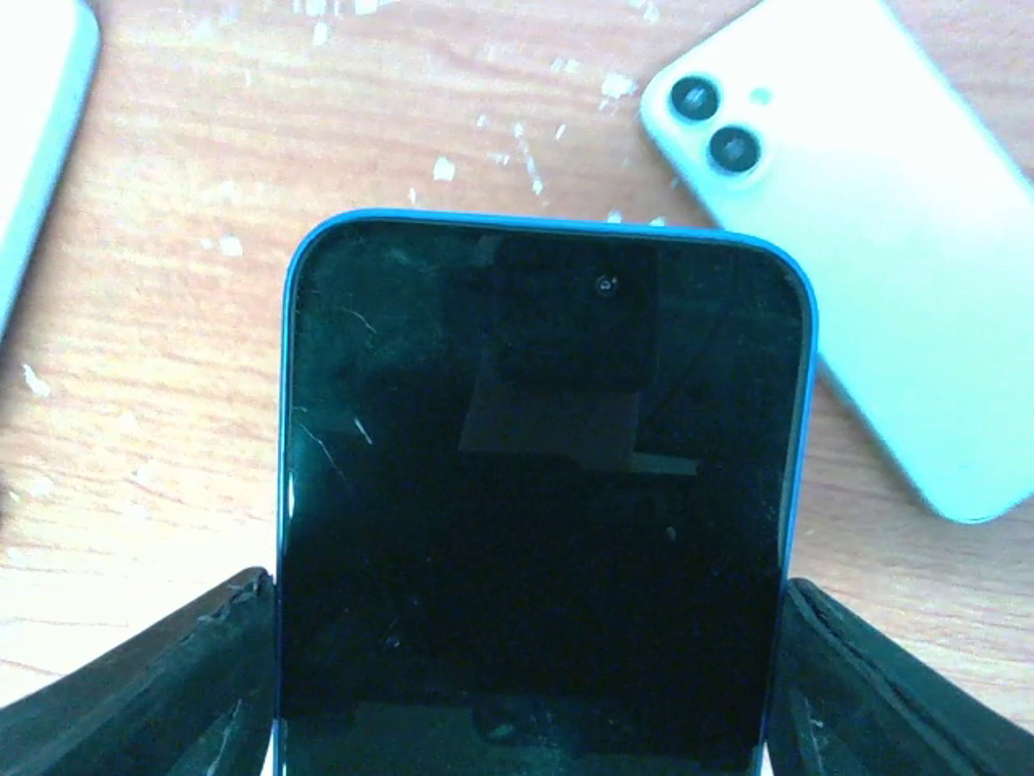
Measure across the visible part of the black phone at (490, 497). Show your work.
Actual span: about 7.0 cm
Opposite edges: (282, 492), (794, 506)
Span in pixels = sqrt((794 - 282)^2 + (506 - 492)^2) = 512 px
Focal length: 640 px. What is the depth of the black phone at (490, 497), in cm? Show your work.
Distance = focal length * actual span / span in pixels = 640 * 7.0 / 512 = 8.8 cm
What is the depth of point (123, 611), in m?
0.181
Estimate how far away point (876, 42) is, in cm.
17.0
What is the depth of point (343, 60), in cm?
19.1
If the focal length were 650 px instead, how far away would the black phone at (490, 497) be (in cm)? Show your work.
Distance = focal length * actual span / span in pixels = 650 * 7.0 / 512 = 8.9 cm
